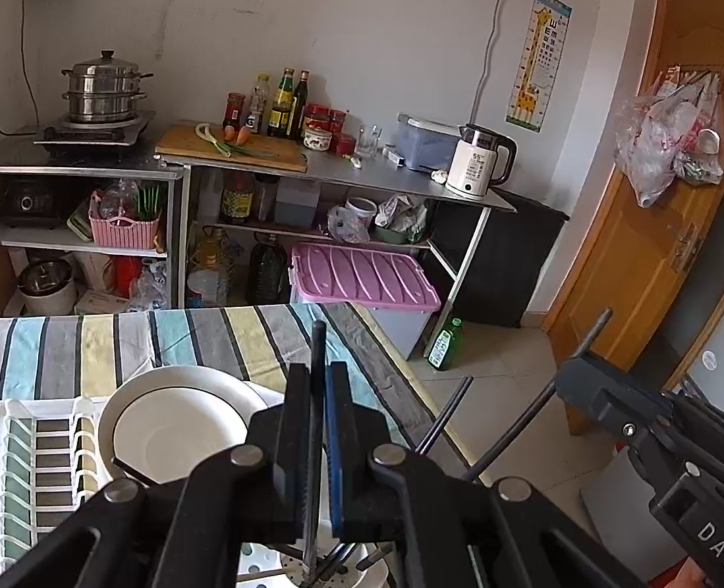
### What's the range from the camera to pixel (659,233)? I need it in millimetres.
Approximately 1274 millimetres.

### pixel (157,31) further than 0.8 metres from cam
Yep.

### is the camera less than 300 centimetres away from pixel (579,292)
Yep.

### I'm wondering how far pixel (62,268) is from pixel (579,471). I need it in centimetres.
About 212.5 centimetres apart.

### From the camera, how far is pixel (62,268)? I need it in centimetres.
Its depth is about 116.3 centimetres.

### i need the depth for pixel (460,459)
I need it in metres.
The depth is 0.450 metres.

